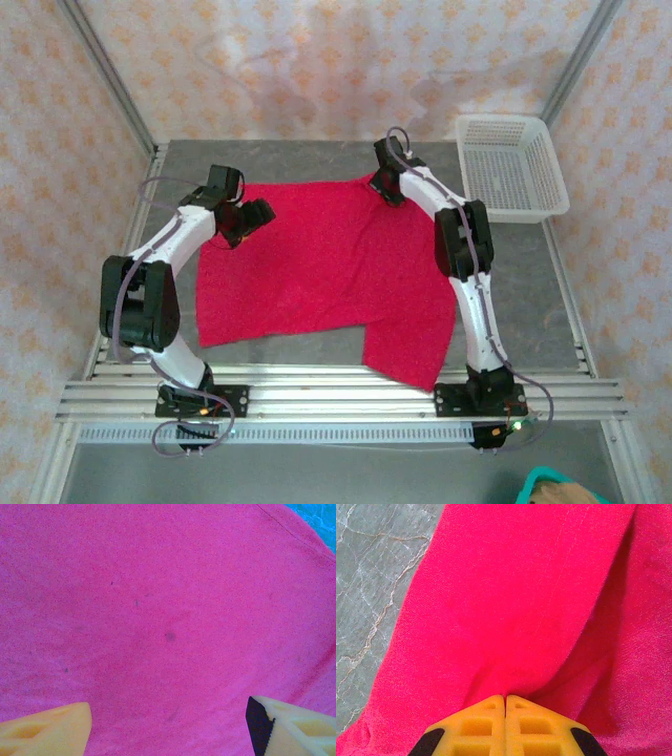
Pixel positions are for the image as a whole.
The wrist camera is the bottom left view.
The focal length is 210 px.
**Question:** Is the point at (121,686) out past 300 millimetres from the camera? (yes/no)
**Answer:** No.

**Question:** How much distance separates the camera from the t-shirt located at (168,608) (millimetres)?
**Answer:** 186 millimetres.

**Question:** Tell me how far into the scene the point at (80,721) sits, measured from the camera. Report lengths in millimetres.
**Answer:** 83 millimetres.

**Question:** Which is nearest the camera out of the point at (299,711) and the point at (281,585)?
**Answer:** The point at (299,711).

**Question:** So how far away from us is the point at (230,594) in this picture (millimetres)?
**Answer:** 213 millimetres.

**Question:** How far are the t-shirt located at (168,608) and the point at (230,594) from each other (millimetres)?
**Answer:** 73 millimetres.

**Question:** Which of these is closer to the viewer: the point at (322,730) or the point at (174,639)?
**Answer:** The point at (322,730).

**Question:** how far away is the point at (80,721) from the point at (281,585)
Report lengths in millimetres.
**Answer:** 252 millimetres.

